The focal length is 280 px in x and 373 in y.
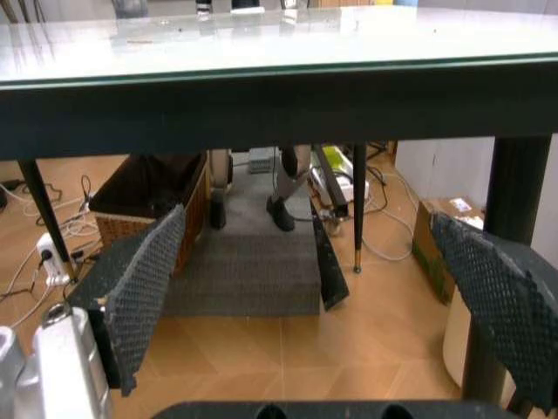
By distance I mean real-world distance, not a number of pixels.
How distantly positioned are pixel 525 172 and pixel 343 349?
84.3cm

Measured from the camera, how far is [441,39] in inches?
10.45

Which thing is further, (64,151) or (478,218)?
(478,218)

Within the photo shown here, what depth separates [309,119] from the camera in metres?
0.205

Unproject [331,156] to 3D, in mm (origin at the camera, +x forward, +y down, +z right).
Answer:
(2021, -297, 396)

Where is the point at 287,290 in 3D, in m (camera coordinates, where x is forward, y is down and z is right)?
(1.096, 0.225, 0.043)

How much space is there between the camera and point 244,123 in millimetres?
205

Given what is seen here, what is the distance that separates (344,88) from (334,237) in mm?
1314

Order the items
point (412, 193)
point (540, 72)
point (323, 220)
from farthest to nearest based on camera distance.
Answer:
point (412, 193) → point (323, 220) → point (540, 72)

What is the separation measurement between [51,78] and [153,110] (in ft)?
0.222

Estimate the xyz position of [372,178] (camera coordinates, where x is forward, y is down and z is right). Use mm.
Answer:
(1917, -171, 653)

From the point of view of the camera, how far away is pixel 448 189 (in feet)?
4.773

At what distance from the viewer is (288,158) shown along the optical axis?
3.641 feet

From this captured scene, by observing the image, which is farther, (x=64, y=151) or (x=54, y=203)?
(x=54, y=203)

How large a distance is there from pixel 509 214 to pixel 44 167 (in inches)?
112.69

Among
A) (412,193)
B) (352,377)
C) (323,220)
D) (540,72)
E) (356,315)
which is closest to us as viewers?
(540,72)

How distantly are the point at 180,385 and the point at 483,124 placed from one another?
3.278 ft

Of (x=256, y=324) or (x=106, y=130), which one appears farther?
(x=256, y=324)

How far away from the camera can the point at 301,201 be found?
1.510 m

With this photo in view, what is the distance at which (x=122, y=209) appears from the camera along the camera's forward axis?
103.4cm

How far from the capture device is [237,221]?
1396 millimetres

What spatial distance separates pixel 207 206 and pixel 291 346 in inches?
28.33

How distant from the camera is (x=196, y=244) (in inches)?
50.29
